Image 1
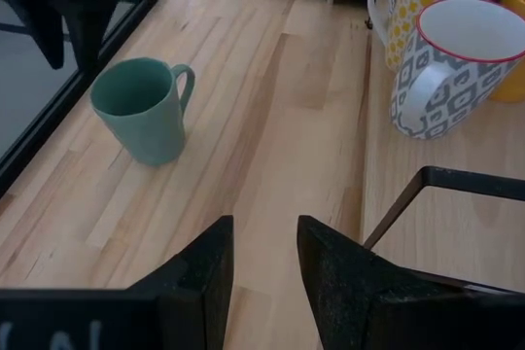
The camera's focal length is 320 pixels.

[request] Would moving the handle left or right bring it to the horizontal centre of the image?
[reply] left
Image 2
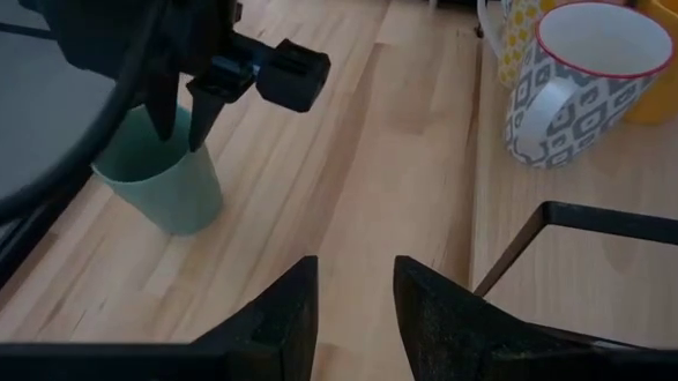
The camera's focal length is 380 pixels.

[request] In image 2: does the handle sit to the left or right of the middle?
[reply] right
